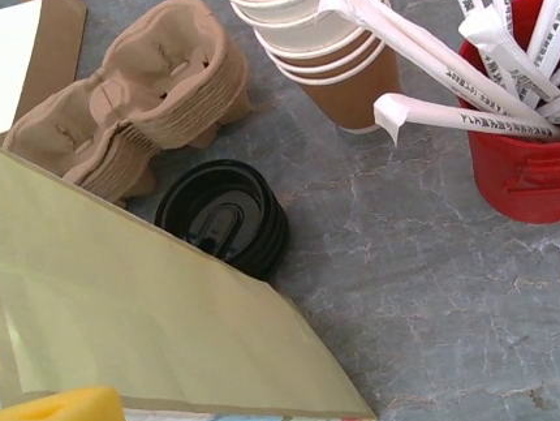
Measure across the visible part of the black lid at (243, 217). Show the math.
True size ≈ 9.3 cm
Edges: (177, 182), (286, 240)
Size in the image = √((286 - 177)² + (240 - 182)²) = 123 px
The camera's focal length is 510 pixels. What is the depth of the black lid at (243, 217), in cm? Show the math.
Distance = focal length · true size / size in the image = 510 · 9.3 / 123 = 38.6 cm
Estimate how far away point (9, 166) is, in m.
0.167
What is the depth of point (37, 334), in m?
0.124
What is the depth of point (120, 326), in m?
0.156
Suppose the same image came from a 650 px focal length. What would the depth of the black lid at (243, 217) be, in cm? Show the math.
Distance = focal length · true size / size in the image = 650 · 9.3 / 123 = 49.1 cm
